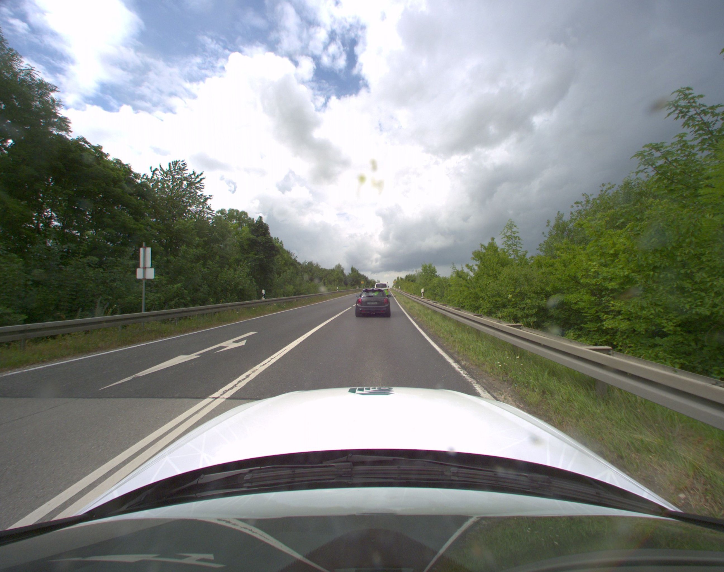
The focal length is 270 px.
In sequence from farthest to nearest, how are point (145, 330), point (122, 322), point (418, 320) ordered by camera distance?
point (418, 320) → point (145, 330) → point (122, 322)

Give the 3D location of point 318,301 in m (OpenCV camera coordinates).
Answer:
(-4.68, 1.61, 26.23)

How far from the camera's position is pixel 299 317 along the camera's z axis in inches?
516

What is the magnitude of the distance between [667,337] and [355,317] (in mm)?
10482

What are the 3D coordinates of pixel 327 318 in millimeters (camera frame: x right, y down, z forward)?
(-1854, 1576, 12723)

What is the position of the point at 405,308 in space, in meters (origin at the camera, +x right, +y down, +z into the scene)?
(2.62, 1.61, 18.22)

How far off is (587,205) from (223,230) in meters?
27.4

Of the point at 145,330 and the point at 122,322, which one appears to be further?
the point at 145,330

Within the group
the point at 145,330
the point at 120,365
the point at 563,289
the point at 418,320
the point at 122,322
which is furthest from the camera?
the point at 418,320

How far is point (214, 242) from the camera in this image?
24.8 metres

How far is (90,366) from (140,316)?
3.50 meters

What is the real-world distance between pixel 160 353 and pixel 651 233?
9135 mm

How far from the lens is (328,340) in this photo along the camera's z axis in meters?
7.65

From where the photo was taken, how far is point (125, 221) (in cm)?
1415

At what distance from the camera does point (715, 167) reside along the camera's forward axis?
10.7 feet

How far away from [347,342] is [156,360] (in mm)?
4229

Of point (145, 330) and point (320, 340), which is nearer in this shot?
point (320, 340)

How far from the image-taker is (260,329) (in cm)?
966

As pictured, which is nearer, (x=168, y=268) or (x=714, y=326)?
(x=714, y=326)

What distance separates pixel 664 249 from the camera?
366 centimetres

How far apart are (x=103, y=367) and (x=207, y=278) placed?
11257mm

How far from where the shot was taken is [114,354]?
6.20 m

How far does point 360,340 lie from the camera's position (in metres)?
7.45
